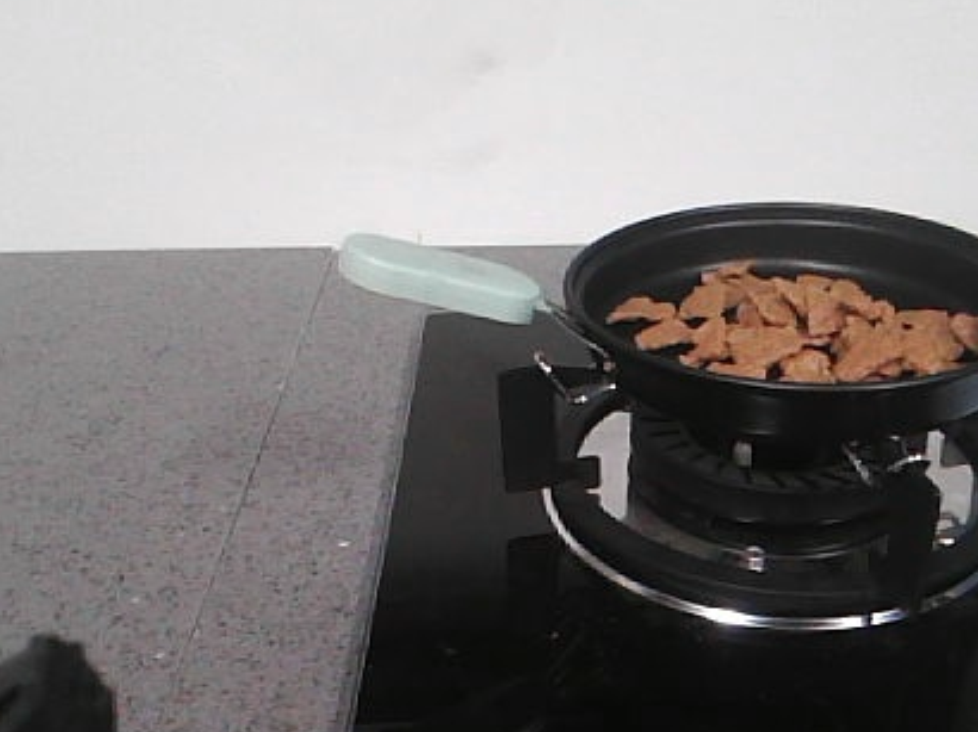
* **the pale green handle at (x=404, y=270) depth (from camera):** 35.5 cm
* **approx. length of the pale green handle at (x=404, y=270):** 6.6 cm
